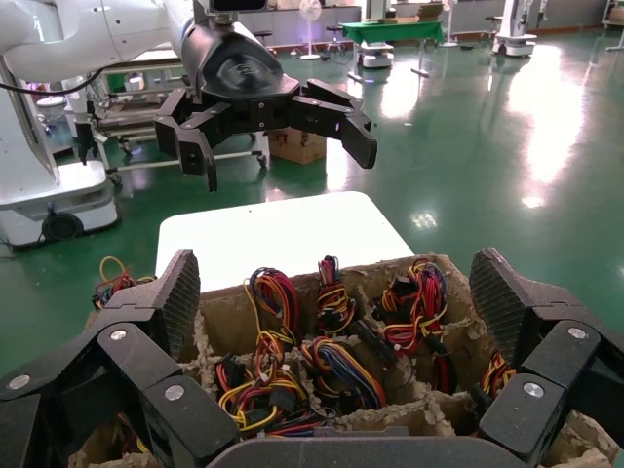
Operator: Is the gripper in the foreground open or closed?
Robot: The foreground gripper is open, with its two jaws spread wide apart.
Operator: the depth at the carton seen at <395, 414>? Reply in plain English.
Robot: Measured from the camera, the carton seen at <395, 414> is 1.1ft away.
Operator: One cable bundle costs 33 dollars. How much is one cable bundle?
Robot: 33 dollars
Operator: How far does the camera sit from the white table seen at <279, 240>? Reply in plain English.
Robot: The white table seen at <279, 240> is at a depth of 3.3ft.
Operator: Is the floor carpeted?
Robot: No, the floor is smooth, shiny and green.
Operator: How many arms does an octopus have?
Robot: An octopus has eight arms.
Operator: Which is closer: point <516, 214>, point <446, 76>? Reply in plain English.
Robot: Comparing point <516, 214> with point <446, 76>, the nearer to the camera is point <516, 214>.
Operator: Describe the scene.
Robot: A robot gripper is held over a divided box filled with bundles of colorful cables, with a white surface just beyond it. Another robot arm with a black gripper reaches in from the upper left. Behind them is a large room with a glossy green floor, a table with a green cover and other equipment.
